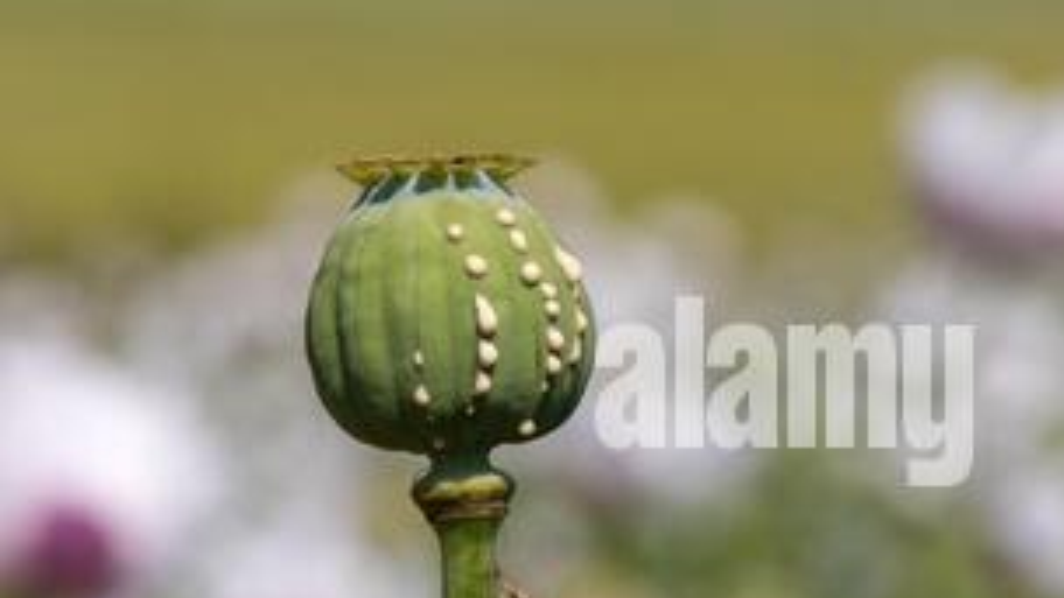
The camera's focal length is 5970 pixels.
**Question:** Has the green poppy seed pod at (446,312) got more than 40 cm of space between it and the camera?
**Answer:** yes

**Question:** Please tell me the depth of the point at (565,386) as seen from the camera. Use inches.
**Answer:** 35.2 in

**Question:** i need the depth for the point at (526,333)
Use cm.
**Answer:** 89.2 cm

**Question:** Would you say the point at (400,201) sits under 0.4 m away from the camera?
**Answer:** no

